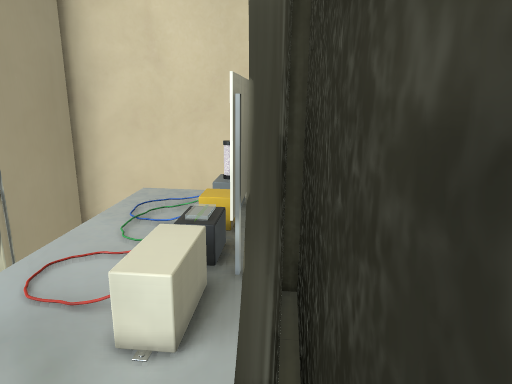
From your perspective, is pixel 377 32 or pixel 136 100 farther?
pixel 136 100

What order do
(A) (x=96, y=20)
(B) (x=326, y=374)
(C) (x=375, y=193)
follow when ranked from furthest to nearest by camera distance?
1. (A) (x=96, y=20)
2. (B) (x=326, y=374)
3. (C) (x=375, y=193)

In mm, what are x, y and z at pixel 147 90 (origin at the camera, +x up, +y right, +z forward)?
(612, -655, 2134)

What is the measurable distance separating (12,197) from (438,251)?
6.623 ft

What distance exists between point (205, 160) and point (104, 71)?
801 millimetres

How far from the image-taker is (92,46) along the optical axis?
210.0cm

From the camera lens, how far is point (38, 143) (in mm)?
1919

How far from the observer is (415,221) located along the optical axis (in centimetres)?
26.6

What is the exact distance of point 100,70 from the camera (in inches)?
83.88

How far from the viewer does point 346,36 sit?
25.06 inches

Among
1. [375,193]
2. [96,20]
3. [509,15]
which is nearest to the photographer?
[509,15]

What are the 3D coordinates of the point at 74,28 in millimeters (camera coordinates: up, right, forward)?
(963, -1069, 2084)

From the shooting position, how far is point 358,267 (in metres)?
0.462

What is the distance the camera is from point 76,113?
2.210 meters

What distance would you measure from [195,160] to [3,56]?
107.3cm

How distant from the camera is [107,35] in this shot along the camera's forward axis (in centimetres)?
207.7

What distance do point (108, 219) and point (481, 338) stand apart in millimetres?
1160

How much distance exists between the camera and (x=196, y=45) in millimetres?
2045

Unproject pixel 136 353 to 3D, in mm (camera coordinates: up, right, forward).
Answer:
(-251, -186, 549)

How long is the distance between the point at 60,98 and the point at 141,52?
1.807 feet

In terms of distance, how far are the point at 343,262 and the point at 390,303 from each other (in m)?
0.260

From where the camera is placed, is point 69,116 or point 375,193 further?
point 69,116

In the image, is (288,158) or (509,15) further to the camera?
(288,158)
